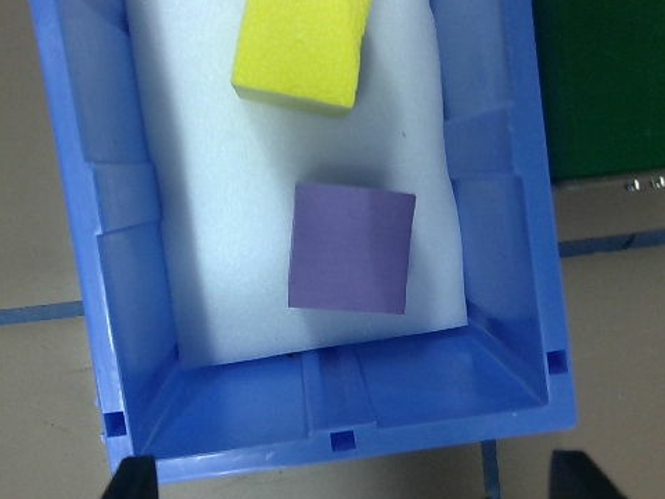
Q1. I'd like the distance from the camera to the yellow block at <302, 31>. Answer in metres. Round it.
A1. The camera is 0.30 m from the yellow block at <302, 31>.

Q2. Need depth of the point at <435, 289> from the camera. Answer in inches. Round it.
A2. The depth is 15 in.

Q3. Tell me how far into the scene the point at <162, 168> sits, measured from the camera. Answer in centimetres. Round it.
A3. 37 cm.

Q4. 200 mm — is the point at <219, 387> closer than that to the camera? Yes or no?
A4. No.

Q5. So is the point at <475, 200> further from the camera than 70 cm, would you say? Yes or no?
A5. No.

